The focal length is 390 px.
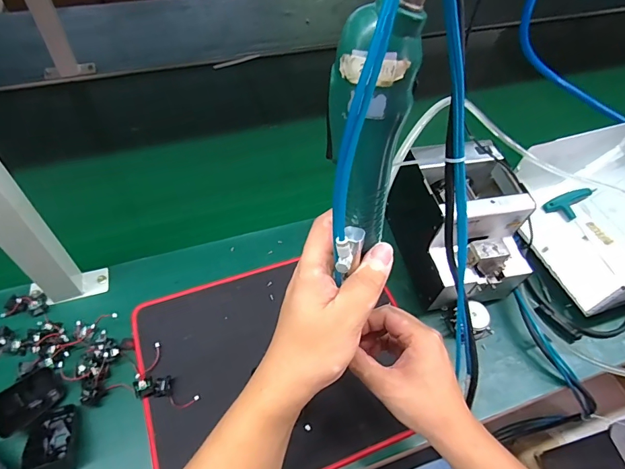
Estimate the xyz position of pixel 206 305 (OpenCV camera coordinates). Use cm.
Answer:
(-14.5, 9.7, 52.7)

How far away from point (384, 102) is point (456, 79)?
91 mm

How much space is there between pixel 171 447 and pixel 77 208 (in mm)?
412

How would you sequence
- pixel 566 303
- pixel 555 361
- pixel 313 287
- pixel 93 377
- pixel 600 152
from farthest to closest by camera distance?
pixel 600 152
pixel 566 303
pixel 555 361
pixel 93 377
pixel 313 287

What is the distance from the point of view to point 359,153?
0.25 meters

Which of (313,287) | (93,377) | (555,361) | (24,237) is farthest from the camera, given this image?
(555,361)

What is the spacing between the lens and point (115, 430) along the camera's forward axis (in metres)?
0.43

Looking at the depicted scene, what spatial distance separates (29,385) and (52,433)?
0.06 m

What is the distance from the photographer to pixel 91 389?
1.450 feet

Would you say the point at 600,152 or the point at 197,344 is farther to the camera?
the point at 600,152

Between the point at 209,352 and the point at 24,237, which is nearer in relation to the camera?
the point at 24,237

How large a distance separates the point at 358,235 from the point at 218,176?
1.817 ft

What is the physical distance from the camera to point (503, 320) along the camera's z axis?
569 millimetres

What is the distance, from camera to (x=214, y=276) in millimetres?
567

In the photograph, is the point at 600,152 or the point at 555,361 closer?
the point at 555,361

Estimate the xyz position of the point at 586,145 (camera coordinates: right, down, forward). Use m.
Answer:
(0.434, -0.142, 0.638)

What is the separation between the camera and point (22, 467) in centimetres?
38.2

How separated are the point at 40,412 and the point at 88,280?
168mm

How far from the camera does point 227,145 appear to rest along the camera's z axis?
793 millimetres

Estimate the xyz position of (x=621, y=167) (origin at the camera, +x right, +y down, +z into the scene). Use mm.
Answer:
(482, -104, 631)

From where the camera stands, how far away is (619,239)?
2.001ft

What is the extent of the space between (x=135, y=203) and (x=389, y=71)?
1.988 ft

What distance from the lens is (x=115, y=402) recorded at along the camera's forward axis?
0.45 meters
